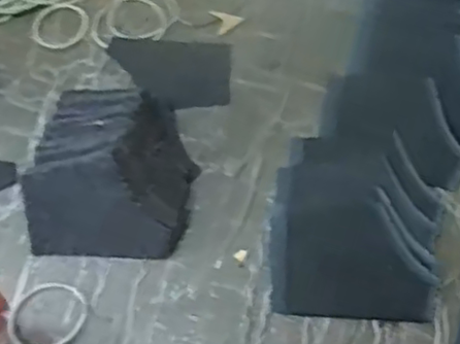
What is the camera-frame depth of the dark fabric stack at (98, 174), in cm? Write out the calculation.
Opposite edges: (22, 174), (197, 174)
Real size across the line of sight ~ 11.8 cm
Apparent size = 197 - 22 = 175 px
Focal length ~ 670 px
Distance = focal length * real size / apparent size = 670 * 11.8 / 175 = 45.2 cm
